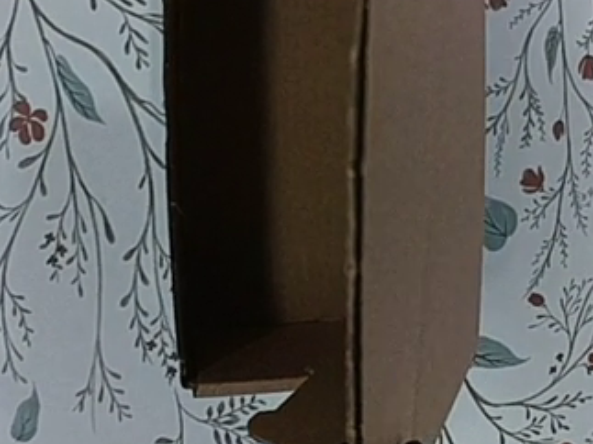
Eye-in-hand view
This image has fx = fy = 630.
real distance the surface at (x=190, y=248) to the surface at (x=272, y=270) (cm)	3.1
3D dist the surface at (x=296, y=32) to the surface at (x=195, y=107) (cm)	4.5
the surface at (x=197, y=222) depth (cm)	22.3
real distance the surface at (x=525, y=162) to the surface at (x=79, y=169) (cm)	17.5
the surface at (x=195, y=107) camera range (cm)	21.6
